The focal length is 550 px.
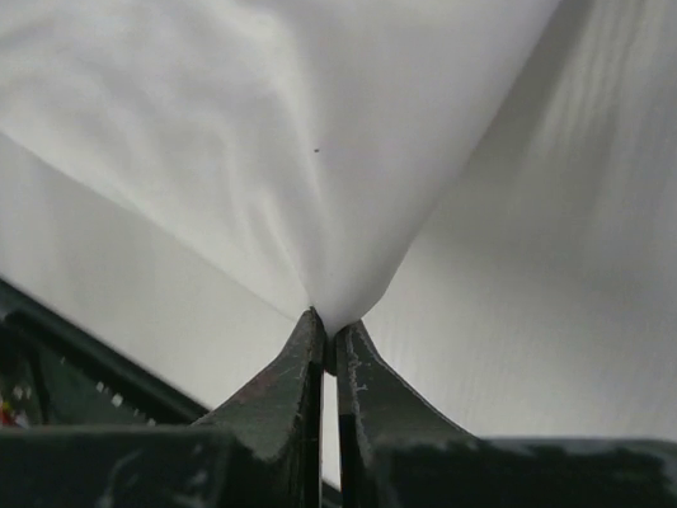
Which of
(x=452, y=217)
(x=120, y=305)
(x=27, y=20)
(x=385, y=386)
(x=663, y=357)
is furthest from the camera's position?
(x=120, y=305)

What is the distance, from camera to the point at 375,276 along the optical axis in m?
0.148

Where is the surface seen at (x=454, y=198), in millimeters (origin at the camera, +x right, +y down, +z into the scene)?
(34, -16, 161)

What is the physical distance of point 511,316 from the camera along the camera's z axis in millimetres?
163

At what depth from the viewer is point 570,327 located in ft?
0.502

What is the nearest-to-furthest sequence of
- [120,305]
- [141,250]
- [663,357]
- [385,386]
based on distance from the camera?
[385,386], [663,357], [141,250], [120,305]

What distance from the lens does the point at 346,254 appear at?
0.489 feet

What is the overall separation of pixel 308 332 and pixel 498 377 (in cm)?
8.2

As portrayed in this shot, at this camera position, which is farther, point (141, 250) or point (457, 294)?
point (141, 250)

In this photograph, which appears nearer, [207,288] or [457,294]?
[457,294]

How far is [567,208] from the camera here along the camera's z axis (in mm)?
142

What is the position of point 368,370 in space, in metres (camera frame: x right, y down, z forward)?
(0.006, 0.021, 0.099)

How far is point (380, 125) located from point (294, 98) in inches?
1.23

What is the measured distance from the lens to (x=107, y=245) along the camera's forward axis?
29.5cm

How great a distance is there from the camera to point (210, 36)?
180 mm

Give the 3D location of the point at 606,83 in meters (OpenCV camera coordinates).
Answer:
(0.063, -0.040, 0.126)

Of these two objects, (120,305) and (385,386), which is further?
(120,305)

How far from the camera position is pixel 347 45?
0.148 metres

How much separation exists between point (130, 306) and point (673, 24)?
27.5 centimetres

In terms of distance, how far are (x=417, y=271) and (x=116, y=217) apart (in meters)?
0.172

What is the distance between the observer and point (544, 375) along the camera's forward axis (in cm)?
16.4

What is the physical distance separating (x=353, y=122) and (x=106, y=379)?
28.9 centimetres
